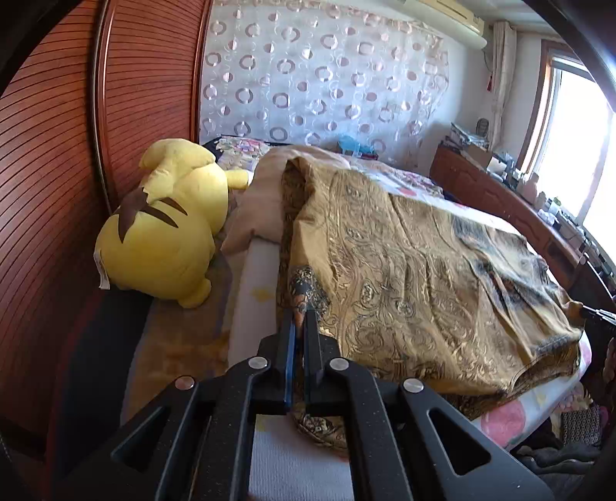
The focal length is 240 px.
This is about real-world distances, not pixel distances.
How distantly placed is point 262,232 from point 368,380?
0.635ft

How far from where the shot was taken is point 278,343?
0.304ft

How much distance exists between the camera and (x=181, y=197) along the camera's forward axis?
42.0 cm

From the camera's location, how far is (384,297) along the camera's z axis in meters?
0.18

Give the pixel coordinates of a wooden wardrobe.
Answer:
[77,127]

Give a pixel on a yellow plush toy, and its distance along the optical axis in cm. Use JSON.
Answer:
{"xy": [162, 227], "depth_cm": 33.9}

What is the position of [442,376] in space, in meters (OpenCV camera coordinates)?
(0.091, 0.076, 0.122)

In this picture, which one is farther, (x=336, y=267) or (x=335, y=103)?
(x=335, y=103)

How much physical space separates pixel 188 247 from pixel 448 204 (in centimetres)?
51.6

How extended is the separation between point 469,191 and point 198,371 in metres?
2.05

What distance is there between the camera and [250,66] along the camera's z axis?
140.0cm

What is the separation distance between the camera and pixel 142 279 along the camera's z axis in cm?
32.4

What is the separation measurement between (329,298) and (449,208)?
391 millimetres

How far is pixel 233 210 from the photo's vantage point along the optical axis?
62.2 centimetres

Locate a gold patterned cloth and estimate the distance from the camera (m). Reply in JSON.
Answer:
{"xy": [416, 278], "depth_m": 0.203}

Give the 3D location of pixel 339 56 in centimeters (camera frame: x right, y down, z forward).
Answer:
(30.2, -162.5, 137.7)

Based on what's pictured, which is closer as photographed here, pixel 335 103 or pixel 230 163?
pixel 230 163

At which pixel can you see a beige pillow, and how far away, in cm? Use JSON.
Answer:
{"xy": [258, 208], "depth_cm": 26.0}

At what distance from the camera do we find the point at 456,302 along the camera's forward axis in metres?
0.19

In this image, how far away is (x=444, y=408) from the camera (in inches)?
2.00

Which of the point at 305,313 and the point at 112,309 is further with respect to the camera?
the point at 112,309
